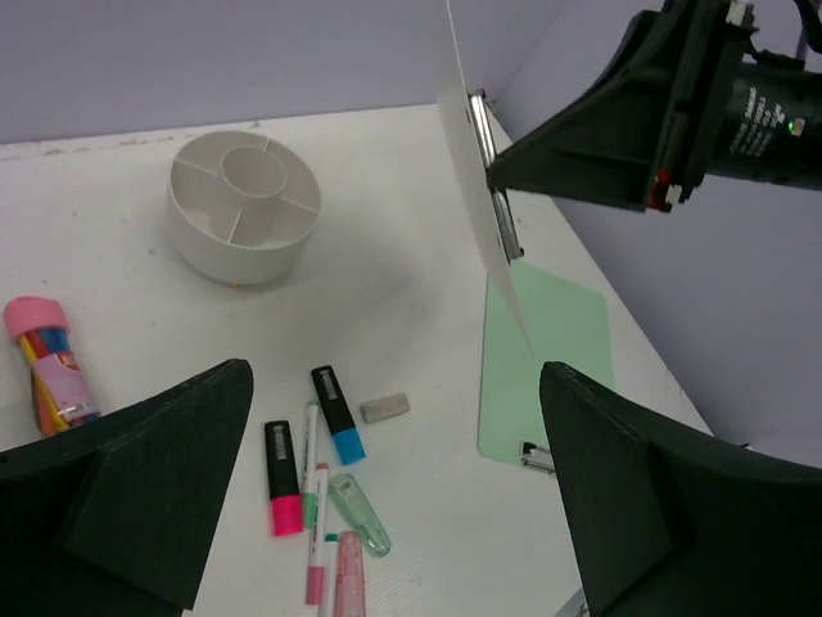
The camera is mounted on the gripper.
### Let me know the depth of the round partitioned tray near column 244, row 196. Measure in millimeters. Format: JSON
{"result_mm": 463}

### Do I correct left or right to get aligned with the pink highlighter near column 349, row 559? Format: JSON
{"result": "left"}

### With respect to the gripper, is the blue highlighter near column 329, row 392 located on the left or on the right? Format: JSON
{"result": "left"}

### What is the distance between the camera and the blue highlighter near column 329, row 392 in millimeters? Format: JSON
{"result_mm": 522}

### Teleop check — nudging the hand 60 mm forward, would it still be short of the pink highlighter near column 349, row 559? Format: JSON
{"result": false}

